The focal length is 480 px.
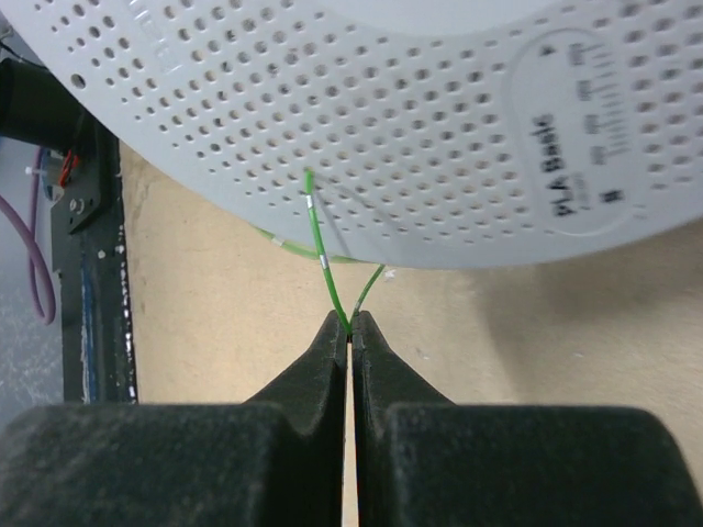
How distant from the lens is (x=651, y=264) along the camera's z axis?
0.471 ft

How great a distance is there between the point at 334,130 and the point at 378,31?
23 mm

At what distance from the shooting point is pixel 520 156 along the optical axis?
0.331ft

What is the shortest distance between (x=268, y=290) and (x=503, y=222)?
167mm

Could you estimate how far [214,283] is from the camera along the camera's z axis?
28.9 cm

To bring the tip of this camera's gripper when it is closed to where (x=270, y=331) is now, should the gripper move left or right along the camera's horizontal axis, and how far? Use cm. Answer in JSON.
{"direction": "left", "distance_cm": 4.2}

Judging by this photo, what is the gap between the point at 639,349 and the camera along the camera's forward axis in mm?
143

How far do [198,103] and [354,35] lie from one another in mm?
41

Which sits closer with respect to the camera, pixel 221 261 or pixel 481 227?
pixel 481 227

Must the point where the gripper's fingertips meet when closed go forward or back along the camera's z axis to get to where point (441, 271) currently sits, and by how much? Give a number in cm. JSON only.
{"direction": "forward", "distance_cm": 4.1}

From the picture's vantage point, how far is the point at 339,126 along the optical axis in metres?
0.107

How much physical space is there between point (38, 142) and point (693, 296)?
0.463 m

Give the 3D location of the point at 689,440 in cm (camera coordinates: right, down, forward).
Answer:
(9.6, 5.1, 13.3)

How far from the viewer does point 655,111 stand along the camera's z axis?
3.50 inches

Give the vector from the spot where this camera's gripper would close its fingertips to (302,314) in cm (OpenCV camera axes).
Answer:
(-2.4, 0.8, 8.9)

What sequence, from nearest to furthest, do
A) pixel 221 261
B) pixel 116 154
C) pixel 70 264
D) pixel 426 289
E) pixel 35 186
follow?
pixel 426 289
pixel 221 261
pixel 116 154
pixel 70 264
pixel 35 186

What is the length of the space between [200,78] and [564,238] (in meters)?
0.090

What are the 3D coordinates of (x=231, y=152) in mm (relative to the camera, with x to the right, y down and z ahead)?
(-30, -28, 119)

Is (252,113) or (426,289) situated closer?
(252,113)

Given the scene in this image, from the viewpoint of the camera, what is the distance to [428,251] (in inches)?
4.86

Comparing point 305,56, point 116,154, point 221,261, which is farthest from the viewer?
point 116,154

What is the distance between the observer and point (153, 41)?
0.346ft

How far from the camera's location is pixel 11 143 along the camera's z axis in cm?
57.9

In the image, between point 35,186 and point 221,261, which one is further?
point 35,186

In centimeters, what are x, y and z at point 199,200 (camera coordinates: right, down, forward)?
(-9.8, -4.1, 30.8)

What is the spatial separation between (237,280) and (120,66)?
17.3 cm

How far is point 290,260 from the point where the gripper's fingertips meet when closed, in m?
0.105
